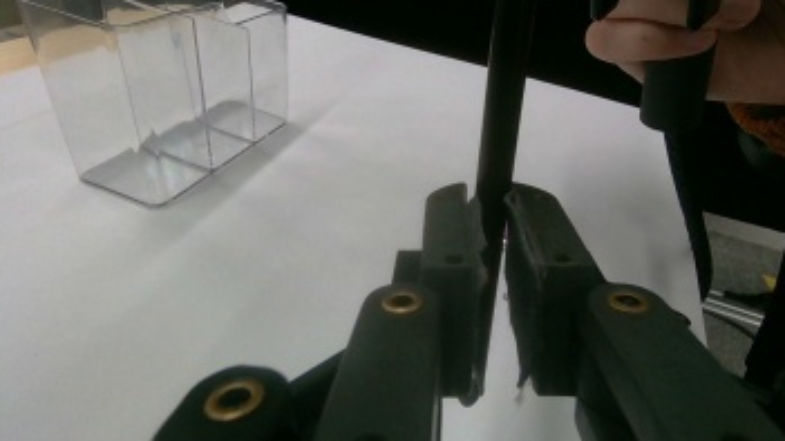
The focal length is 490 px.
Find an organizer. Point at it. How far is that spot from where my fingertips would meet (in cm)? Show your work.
Where the fingertips would meet: pixel (482, 227), depth: about 11.4 cm
Organizer: pixel (159, 45), depth: about 22.9 cm
Forward = object depth - fingertip depth = 22.9 - 11.4 = 11.5 cm
Right of the fingertips: about -14.3 cm
Down from the fingertips: about -7.9 cm
Total distance = sqrt(forward^2 + right^2 + down^2) = sqrt(11.5^2 + (-14.3)^2 + (-7.9)^2) = 20.0 cm
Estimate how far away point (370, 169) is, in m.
0.331
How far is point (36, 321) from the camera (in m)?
0.200
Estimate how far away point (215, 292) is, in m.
0.228
